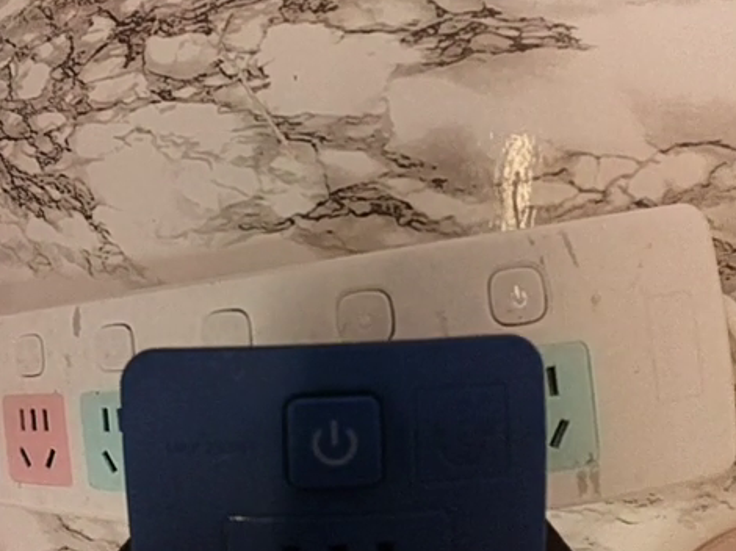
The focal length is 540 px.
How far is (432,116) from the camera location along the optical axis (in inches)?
7.23

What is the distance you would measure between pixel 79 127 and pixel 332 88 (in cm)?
12.0

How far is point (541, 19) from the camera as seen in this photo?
181 mm

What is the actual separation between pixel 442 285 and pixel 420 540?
0.283 feet

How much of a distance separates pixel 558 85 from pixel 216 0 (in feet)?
0.48

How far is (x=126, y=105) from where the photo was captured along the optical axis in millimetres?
210

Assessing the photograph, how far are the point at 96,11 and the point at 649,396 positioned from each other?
28.3cm

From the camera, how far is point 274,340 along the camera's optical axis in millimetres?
152

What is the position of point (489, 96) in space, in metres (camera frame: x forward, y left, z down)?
(0.181, -0.043, -0.063)

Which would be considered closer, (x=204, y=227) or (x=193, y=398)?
(x=193, y=398)

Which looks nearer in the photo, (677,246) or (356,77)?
(677,246)

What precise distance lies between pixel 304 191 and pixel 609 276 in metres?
0.11

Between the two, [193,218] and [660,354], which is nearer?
[660,354]

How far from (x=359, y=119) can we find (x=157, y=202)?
8.5cm

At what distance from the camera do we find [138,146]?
0.676 feet

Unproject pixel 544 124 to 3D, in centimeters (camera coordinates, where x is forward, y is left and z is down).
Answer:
(17.6, -6.2, -5.2)

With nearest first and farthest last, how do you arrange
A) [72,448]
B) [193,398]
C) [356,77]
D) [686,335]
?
[193,398]
[686,335]
[72,448]
[356,77]

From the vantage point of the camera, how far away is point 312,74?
0.639 feet

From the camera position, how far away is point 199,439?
6.8cm

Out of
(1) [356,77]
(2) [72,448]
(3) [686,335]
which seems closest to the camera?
(3) [686,335]

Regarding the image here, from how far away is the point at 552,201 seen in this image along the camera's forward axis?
0.565 feet

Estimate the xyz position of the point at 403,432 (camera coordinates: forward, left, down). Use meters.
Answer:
(0.069, -0.005, 0.020)

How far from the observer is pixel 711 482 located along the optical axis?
0.488 ft
